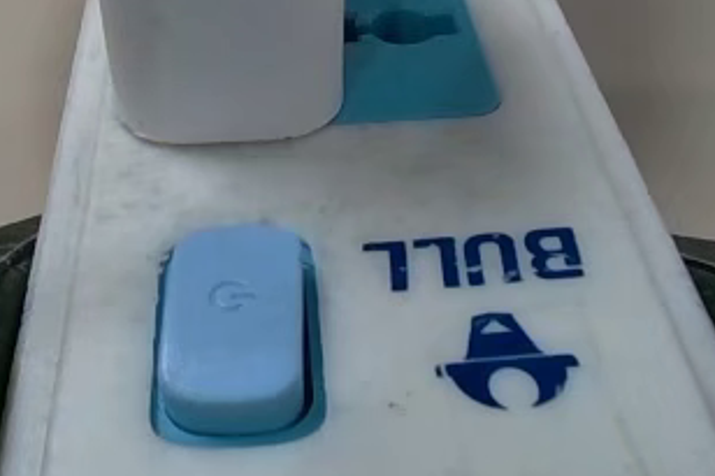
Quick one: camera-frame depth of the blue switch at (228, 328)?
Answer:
around 0.069 m
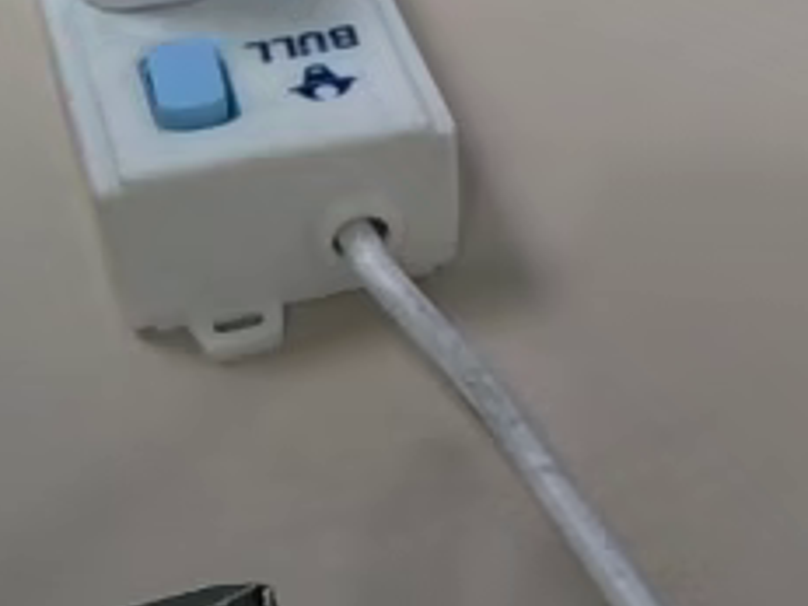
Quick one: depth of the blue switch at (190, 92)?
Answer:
around 0.216 m
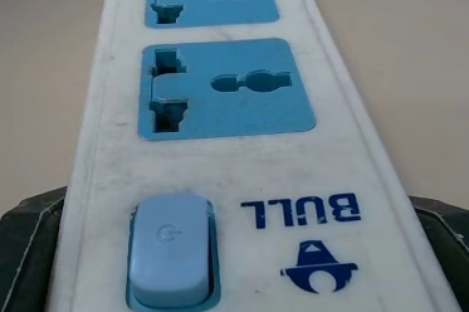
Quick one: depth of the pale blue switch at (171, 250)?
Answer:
around 0.067 m
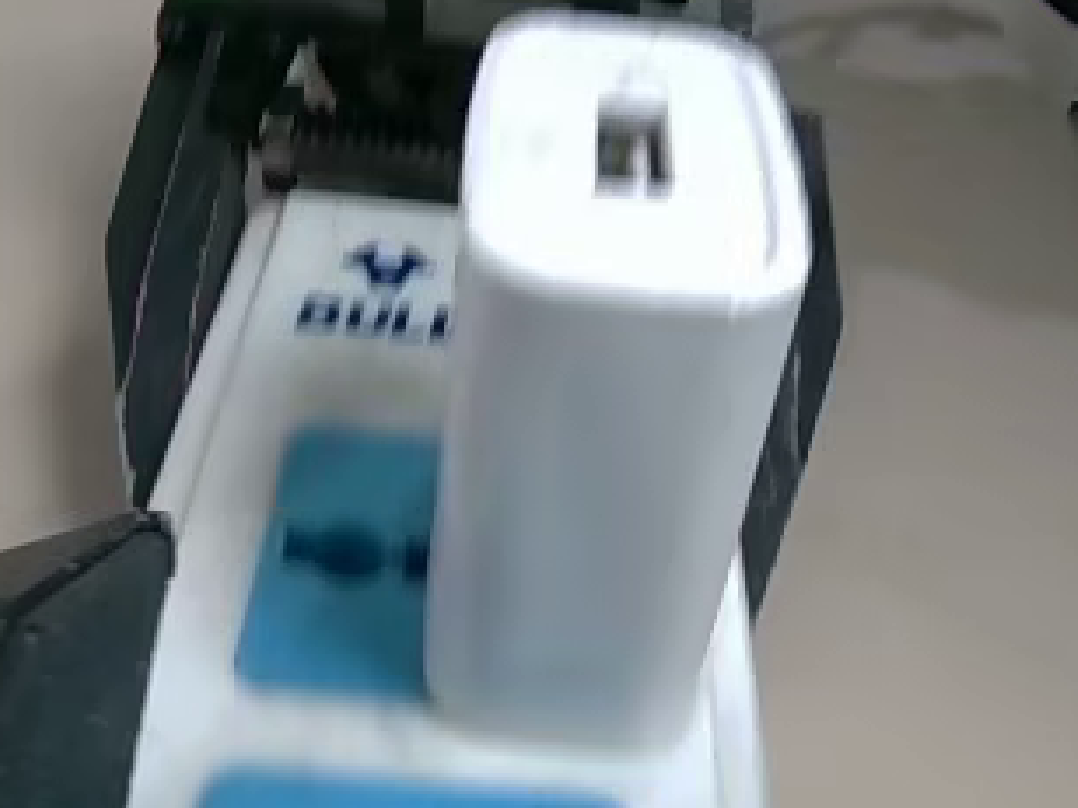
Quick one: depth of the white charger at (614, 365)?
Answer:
around 0.094 m
